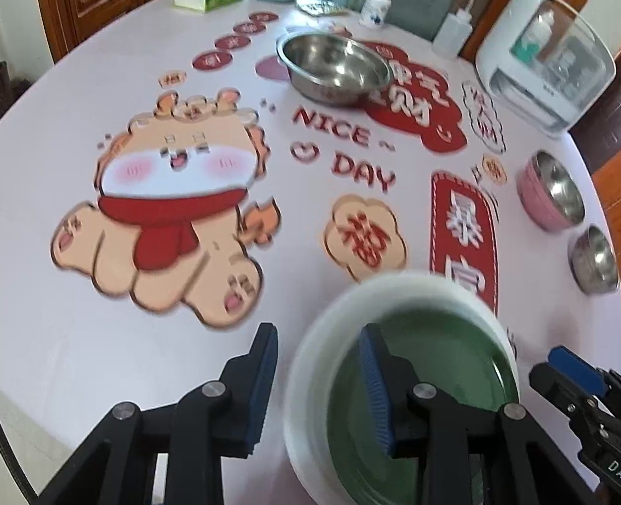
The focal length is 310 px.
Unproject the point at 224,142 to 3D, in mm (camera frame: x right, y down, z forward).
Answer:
(-89, -114, 293)

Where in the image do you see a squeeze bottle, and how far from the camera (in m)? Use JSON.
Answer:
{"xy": [453, 32], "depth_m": 0.470}

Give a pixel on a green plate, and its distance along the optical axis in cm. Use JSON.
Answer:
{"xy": [449, 352], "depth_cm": 22.5}

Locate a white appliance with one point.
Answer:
(545,62)

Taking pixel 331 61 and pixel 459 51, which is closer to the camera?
pixel 331 61

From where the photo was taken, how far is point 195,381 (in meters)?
0.20

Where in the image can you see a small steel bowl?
(594, 260)

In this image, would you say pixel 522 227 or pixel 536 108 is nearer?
pixel 522 227

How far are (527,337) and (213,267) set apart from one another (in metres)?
0.34

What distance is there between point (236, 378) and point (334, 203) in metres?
0.22

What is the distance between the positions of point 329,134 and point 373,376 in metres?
0.29

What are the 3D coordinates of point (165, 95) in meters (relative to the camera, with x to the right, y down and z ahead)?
(-0.180, -0.194, 0.310)

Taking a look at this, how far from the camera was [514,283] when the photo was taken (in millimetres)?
300

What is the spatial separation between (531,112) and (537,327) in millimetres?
494

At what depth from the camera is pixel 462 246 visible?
303mm

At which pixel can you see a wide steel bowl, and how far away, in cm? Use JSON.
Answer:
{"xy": [334, 64], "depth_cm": 37.7}

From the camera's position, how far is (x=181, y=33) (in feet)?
1.25

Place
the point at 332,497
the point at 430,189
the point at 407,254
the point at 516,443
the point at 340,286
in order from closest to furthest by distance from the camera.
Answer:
the point at 516,443 → the point at 332,497 → the point at 340,286 → the point at 407,254 → the point at 430,189

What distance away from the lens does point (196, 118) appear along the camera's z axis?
30.1cm

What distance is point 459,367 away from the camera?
221 millimetres

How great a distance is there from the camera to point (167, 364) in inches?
7.77

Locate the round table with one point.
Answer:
(44, 332)

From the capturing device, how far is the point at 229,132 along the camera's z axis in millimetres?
301
